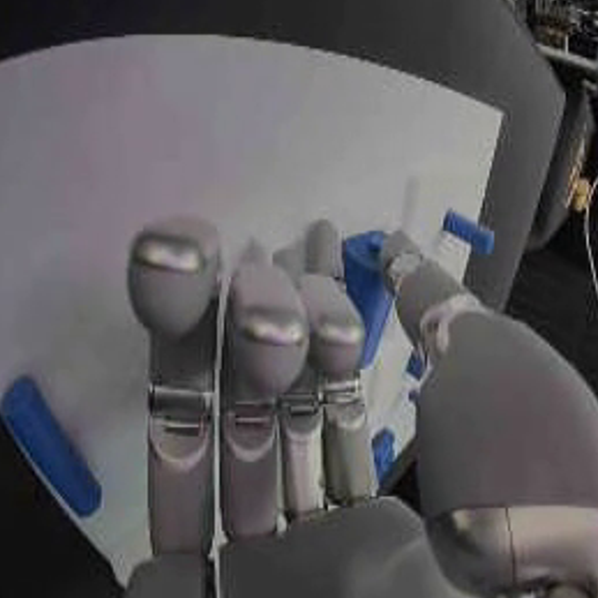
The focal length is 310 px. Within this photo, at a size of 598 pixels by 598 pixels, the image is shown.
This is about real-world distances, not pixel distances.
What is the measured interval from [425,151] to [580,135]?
1517mm

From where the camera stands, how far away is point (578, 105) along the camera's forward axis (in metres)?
0.857

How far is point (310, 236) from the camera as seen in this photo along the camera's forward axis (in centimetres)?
15.1

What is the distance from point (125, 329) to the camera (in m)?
0.111

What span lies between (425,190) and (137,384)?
0.642 feet

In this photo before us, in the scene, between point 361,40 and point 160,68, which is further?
point 361,40

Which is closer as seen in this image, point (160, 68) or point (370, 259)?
point (160, 68)

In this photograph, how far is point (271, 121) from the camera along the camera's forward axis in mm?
117

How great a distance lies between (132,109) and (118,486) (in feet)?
0.419

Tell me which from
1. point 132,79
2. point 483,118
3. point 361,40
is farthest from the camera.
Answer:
point 483,118

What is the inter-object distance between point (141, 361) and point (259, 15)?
0.114 metres

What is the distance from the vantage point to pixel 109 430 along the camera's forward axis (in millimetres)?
118

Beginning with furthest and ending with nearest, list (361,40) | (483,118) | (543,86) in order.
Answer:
(543,86), (483,118), (361,40)

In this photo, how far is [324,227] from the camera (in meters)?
0.151

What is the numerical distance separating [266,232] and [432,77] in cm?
13.3

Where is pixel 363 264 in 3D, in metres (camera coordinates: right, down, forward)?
(0.033, -0.014, 0.154)

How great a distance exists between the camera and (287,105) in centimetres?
11.9

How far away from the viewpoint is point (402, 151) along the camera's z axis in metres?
0.170

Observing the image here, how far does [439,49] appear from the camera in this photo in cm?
15.9

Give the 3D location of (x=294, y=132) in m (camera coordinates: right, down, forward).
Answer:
(-0.004, -0.056, 0.125)

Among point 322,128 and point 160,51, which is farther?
point 322,128

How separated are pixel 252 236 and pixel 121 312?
58 millimetres

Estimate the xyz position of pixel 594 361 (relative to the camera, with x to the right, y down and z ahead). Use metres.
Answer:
(1.716, 0.282, 1.244)
